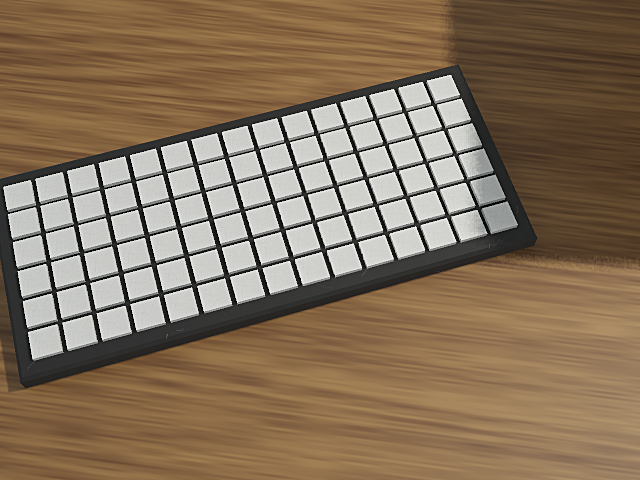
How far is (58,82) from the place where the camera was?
584 mm

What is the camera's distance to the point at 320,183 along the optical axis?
53.2 centimetres

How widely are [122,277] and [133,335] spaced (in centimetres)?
3.6

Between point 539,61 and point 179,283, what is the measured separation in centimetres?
28.0

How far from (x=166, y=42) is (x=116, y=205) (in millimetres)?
134

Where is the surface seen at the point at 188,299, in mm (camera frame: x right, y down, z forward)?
(-73, 33, 500)

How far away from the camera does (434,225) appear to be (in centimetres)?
52.0

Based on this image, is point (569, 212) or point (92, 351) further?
point (569, 212)

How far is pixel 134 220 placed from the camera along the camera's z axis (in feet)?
1.71

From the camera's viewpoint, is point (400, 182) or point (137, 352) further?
point (400, 182)

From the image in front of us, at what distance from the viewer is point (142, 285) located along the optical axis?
503 millimetres

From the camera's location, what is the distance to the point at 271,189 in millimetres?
534

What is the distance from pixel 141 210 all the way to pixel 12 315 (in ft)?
0.31

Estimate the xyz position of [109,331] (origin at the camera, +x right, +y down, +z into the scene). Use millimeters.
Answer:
(-115, 50, 491)

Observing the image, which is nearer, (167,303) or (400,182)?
(167,303)

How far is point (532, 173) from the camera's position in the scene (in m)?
0.56

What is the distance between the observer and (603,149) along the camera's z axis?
0.56 meters

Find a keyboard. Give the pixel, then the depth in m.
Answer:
(250, 222), 0.521 m
